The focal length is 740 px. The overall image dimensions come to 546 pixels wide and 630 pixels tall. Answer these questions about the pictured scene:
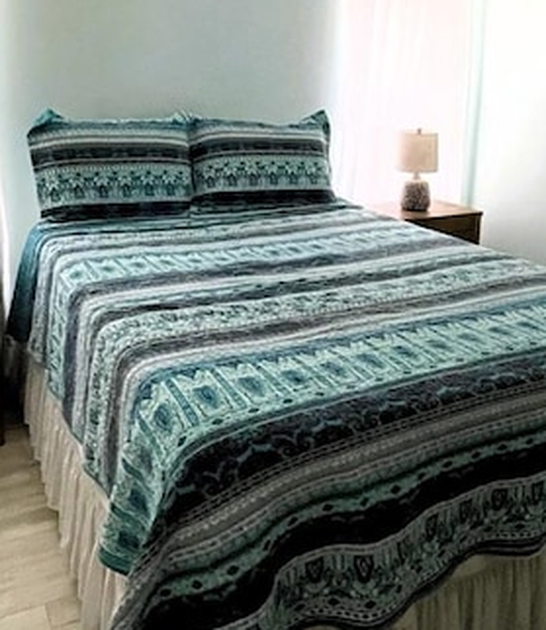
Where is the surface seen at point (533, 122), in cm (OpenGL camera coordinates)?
(130, 97, -373)

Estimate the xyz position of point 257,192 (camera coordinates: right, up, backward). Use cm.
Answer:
(-7, 52, -310)

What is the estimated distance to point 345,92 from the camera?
372cm

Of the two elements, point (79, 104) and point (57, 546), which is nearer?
point (57, 546)

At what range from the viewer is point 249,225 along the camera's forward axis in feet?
9.23

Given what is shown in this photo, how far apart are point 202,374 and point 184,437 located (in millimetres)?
219

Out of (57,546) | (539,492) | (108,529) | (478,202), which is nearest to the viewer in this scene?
(108,529)

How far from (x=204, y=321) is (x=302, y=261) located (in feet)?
2.04

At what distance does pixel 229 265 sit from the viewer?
7.54ft

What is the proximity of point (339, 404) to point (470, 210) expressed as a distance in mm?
2588

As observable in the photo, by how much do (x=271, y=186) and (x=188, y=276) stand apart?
1.07m

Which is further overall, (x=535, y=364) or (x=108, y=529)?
(x=535, y=364)

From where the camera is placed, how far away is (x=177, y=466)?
132 centimetres

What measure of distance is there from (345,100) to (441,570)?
2.68 m

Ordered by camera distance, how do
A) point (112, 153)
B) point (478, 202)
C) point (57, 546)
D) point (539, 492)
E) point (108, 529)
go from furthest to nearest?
point (478, 202)
point (112, 153)
point (57, 546)
point (539, 492)
point (108, 529)

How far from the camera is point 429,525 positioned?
1.56 m

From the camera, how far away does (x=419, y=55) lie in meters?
3.85

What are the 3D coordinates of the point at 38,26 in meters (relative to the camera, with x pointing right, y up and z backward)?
(-0.96, 1.17, -2.96)

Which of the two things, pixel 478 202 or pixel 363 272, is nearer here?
pixel 363 272

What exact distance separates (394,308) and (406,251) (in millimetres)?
578

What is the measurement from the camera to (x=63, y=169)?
9.19 ft

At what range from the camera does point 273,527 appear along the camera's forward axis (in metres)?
1.37

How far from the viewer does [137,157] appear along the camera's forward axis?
114 inches
